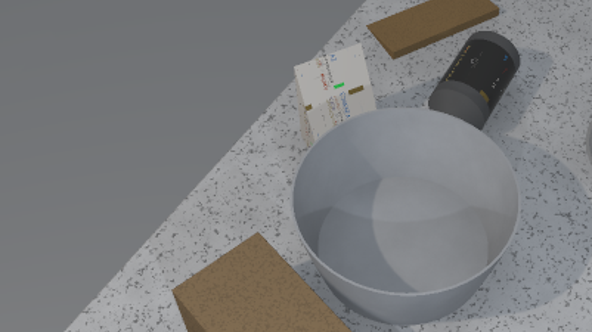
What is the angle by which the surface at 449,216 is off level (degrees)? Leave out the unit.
0

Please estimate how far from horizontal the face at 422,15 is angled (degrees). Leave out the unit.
11

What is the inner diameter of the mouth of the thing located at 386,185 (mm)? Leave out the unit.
211

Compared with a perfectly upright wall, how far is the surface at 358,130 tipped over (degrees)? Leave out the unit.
11

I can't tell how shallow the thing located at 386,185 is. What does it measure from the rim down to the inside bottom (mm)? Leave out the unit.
89

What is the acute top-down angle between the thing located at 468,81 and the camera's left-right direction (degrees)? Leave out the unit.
59

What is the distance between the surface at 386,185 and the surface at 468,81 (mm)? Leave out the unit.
142

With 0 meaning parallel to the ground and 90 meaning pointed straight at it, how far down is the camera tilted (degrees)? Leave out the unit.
52

